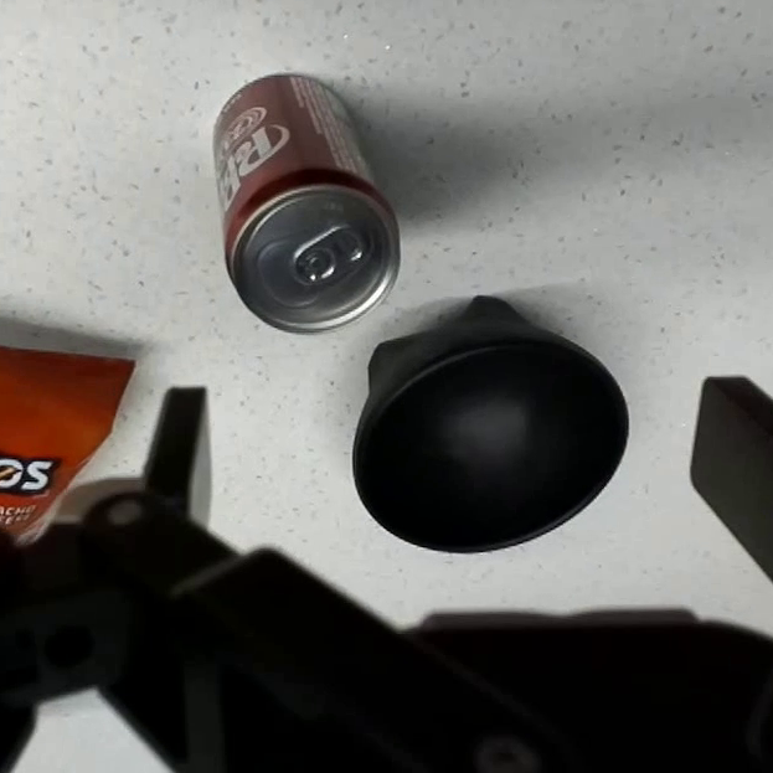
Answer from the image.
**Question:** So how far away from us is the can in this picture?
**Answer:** around 27.7 centimeters

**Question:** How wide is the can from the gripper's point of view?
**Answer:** around 5.0 centimeters

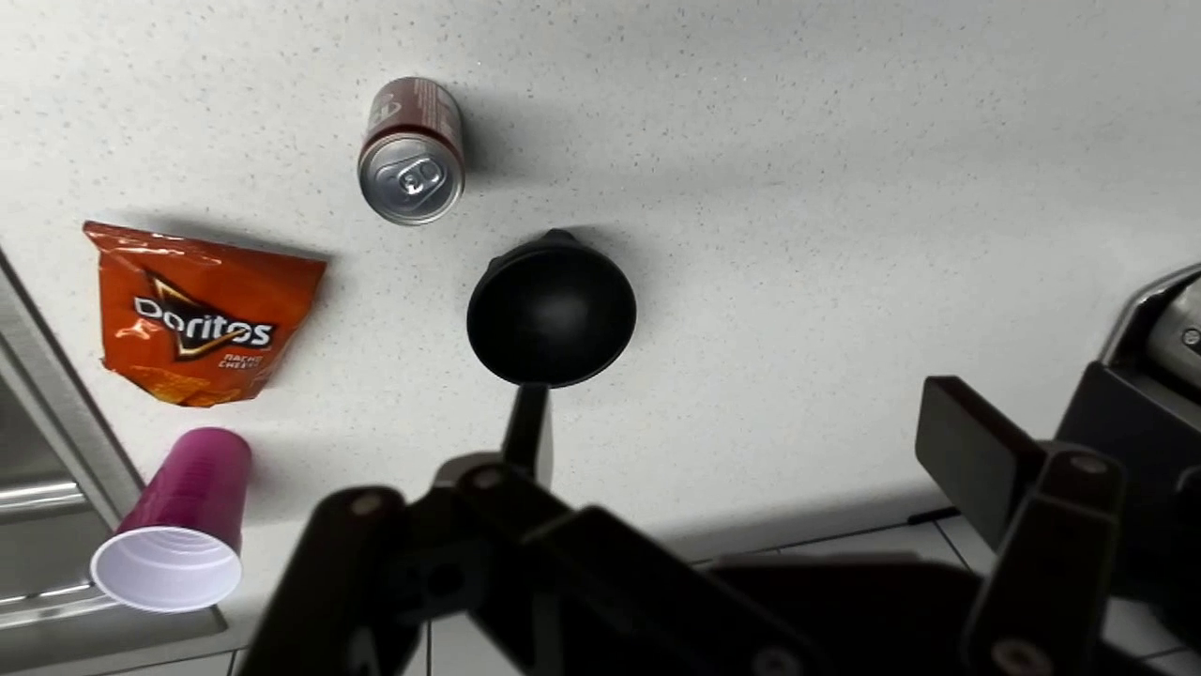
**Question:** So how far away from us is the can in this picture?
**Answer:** around 35.6 centimeters

